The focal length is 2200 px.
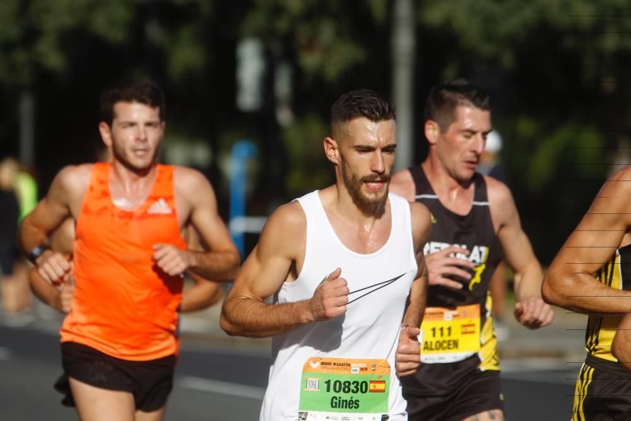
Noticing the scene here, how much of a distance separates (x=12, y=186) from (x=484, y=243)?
22.3 metres

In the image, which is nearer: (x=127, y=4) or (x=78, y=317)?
(x=78, y=317)

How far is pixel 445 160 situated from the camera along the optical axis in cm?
1141

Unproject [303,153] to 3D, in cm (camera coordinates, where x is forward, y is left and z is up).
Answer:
(5678, 30, 146)

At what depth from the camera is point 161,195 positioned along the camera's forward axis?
10961 millimetres

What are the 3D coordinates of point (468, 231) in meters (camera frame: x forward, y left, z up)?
(11.11, -0.77, -0.11)

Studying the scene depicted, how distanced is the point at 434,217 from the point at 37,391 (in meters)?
10.1

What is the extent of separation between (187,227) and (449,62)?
79.3ft

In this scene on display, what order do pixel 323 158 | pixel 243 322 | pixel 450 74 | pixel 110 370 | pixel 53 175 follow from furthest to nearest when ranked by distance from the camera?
pixel 53 175
pixel 323 158
pixel 450 74
pixel 110 370
pixel 243 322

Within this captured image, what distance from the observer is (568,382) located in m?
21.6

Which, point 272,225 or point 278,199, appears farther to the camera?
point 278,199

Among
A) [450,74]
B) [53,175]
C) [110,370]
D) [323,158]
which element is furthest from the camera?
[53,175]

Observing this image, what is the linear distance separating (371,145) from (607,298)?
1.09 metres

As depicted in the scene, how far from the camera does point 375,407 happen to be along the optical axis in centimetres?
859

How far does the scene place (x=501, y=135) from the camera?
124 feet

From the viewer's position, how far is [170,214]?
10898 millimetres

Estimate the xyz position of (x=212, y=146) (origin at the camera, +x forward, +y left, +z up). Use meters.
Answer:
(49.66, 2.33, 1.45)

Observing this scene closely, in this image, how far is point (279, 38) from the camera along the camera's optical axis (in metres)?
36.4

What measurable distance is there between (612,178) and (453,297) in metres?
2.80

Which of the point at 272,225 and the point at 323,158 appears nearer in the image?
the point at 272,225

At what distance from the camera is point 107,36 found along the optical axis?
130ft

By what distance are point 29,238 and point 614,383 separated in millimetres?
3886

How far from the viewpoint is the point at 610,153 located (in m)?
43.3
